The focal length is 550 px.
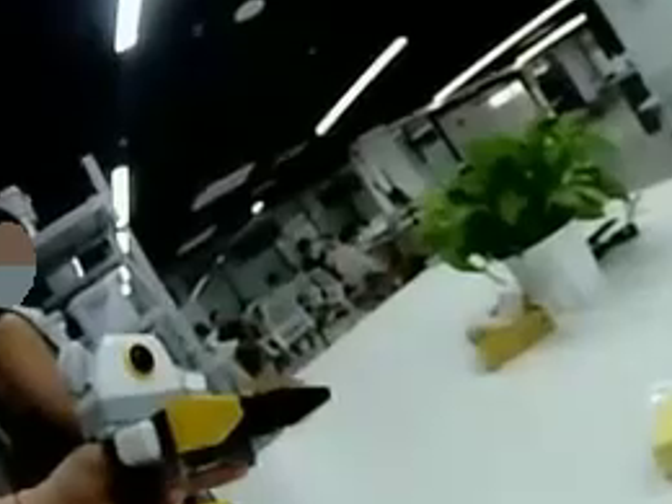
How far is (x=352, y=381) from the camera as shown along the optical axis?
1347 millimetres

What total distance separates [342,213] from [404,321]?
13.614ft

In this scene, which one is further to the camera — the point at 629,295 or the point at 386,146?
the point at 386,146

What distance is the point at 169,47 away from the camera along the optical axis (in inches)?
141.89

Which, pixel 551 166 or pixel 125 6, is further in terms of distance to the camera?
pixel 125 6

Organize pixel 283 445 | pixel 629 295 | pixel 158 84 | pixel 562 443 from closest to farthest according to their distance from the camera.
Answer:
pixel 562 443
pixel 629 295
pixel 283 445
pixel 158 84

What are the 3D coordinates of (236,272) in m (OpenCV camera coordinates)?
(-1.067, 0.211, 5.779)

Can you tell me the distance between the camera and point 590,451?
1.551 ft

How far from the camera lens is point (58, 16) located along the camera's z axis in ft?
8.52

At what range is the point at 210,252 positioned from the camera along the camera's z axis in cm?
594.6

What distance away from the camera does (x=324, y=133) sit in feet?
18.77

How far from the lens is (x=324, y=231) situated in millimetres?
5705

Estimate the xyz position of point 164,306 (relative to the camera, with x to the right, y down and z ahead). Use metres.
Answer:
(-0.766, 0.228, 2.331)

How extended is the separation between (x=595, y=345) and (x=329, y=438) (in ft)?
1.90

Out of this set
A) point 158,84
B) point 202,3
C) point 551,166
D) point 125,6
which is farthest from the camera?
point 158,84

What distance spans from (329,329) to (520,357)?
4899mm

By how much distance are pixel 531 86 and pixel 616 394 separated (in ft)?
17.59

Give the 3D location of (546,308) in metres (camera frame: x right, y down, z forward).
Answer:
(0.347, 0.094, 0.855)

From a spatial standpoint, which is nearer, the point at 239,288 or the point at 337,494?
the point at 337,494

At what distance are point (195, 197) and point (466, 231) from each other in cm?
529.1

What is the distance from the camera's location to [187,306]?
5.80m

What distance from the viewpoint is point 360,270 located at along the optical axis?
222.62 inches

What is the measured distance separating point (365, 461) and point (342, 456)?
91mm
